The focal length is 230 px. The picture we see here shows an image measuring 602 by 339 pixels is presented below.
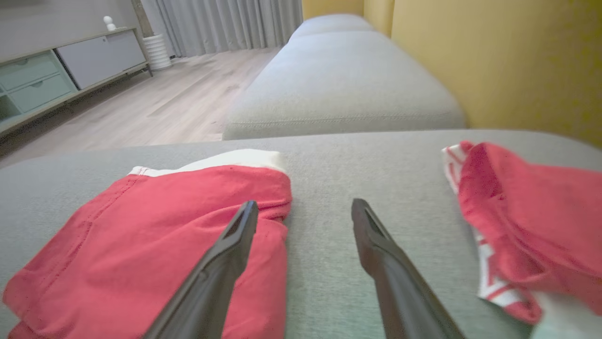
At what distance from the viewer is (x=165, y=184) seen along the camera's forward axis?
0.629 feet

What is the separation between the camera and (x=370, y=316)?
147 millimetres

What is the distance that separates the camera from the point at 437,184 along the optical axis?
0.766ft

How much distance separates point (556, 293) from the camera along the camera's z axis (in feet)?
0.412

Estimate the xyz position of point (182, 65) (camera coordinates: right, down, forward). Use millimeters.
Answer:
(-1487, -1543, 2863)

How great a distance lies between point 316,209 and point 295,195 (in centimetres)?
3.0

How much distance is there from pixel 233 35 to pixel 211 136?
2704 mm

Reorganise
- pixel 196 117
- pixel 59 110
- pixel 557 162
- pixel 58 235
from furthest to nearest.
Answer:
pixel 59 110, pixel 196 117, pixel 557 162, pixel 58 235

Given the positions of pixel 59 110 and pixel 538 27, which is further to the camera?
pixel 59 110

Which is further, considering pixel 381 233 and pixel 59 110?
pixel 59 110

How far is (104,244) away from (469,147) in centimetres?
30.2

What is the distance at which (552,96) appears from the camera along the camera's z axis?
0.372 metres

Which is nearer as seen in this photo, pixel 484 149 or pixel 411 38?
pixel 484 149

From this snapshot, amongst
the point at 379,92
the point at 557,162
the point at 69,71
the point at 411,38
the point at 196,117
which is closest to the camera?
the point at 557,162

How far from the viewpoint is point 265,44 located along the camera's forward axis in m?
3.189

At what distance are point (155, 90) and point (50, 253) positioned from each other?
246.9 cm

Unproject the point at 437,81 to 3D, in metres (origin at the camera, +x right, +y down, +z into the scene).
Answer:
(0.333, -0.262, 0.559)

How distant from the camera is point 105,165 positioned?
1.149 ft

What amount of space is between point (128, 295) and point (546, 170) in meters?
0.310

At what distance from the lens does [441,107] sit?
0.482 m

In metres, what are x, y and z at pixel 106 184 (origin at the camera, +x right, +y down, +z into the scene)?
(-0.251, -0.005, 0.294)

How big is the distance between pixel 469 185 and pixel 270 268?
17.7 centimetres

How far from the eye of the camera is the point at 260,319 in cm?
13.0
